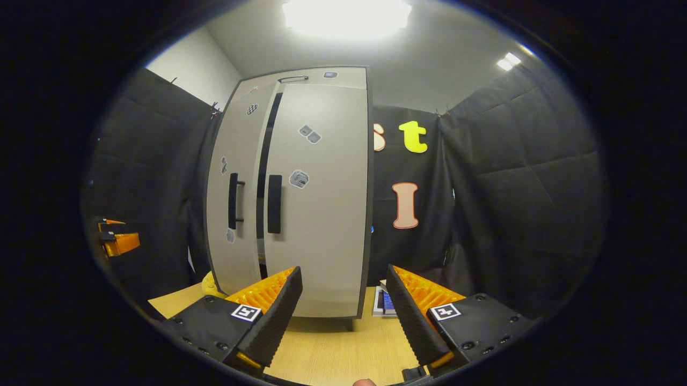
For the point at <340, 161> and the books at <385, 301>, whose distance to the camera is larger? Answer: books at <385, 301>
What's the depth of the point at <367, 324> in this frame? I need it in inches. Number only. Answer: 18.6
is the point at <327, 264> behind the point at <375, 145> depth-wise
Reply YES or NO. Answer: NO.
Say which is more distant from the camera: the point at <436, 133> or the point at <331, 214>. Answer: point at <436, 133>
